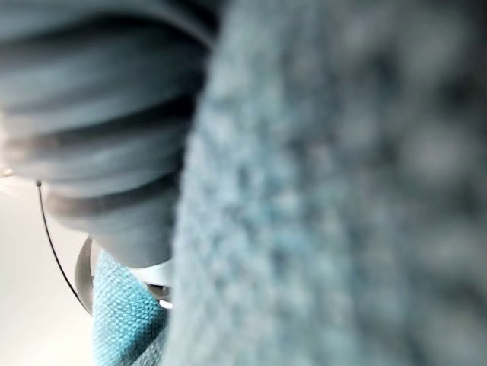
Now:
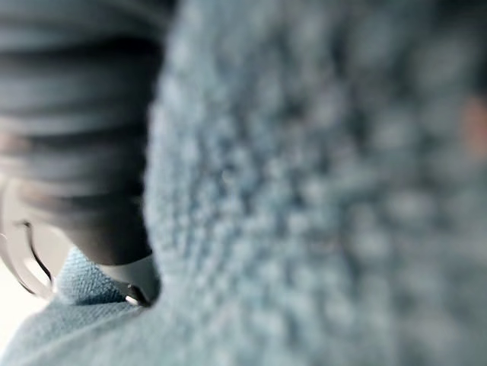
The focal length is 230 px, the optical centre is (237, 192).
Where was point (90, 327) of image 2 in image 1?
out of view
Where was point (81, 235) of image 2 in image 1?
on the gripper
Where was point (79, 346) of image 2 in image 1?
out of view
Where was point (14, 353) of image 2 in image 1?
out of view
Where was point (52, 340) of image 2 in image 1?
out of view
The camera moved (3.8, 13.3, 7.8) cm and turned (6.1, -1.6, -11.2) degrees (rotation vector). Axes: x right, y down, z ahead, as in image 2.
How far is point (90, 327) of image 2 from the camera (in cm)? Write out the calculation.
Same point in image 1: out of view, so can't triangulate
Estimated depth ≈ 8.1 cm
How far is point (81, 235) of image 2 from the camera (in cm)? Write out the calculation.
Same point in image 1: it moves with the camera, so can't triangulate
Estimated depth ≈ 7.1 cm
